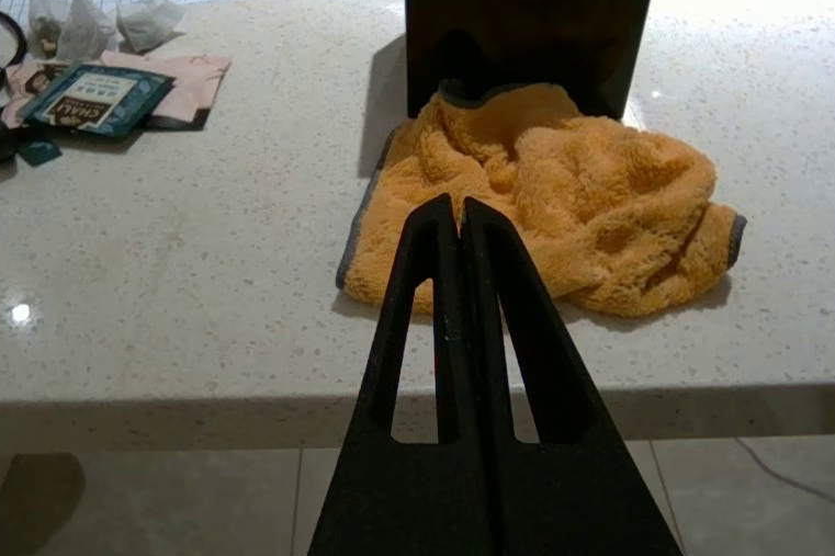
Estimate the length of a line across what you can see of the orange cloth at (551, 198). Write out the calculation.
Physical size ≈ 17.3 cm
Edge pixels: (373, 189), (727, 207)
Apparent size = √((727 - 373)² + (207 - 189)²) = 354 px
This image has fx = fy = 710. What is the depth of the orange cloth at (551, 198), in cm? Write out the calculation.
Distance = focal length · physical size / apparent size = 710 · 17.3 / 354 = 34.7 cm
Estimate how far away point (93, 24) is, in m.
0.500
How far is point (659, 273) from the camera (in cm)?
32.4
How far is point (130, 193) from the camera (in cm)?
38.9
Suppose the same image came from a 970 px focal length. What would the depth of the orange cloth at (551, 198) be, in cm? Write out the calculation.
Distance = focal length · physical size / apparent size = 970 · 17.3 / 354 = 47.4 cm
